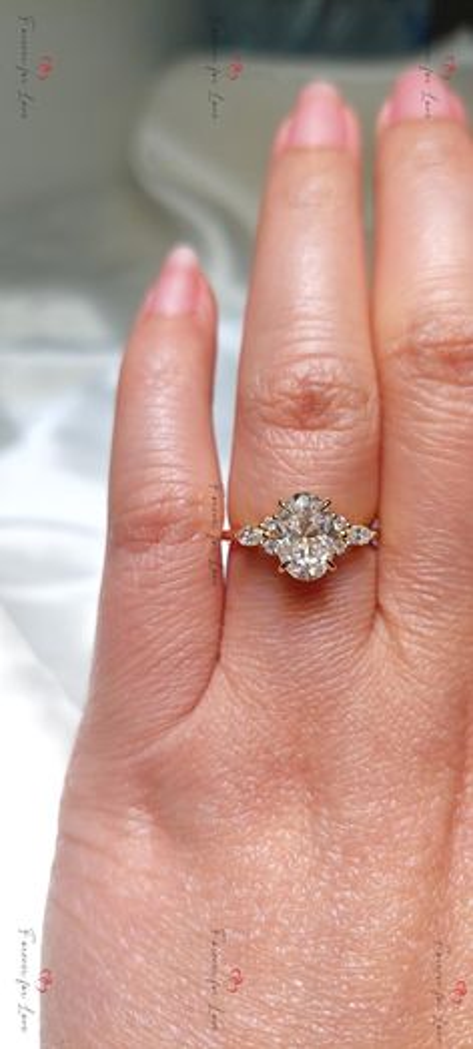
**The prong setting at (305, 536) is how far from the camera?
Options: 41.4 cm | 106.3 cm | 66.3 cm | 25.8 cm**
25.8 cm

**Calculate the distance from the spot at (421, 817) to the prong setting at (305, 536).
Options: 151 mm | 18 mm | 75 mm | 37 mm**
37 mm

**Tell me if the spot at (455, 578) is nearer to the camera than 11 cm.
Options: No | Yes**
No

